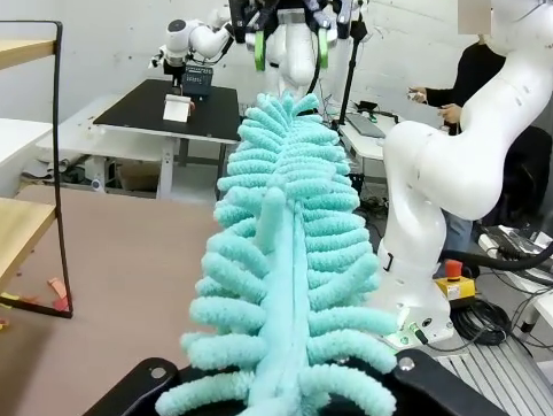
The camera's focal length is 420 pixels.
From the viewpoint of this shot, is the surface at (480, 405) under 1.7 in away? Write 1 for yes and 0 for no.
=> 0
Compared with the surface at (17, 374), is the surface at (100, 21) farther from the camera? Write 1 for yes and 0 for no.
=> 1
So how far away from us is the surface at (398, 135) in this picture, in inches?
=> 28.1 in
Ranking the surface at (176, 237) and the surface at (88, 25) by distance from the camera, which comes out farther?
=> The surface at (88, 25)
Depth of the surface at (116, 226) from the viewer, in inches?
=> 27.5 in
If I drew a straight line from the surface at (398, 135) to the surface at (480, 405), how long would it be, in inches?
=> 26.6 in
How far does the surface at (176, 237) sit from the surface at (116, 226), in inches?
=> 4.3 in
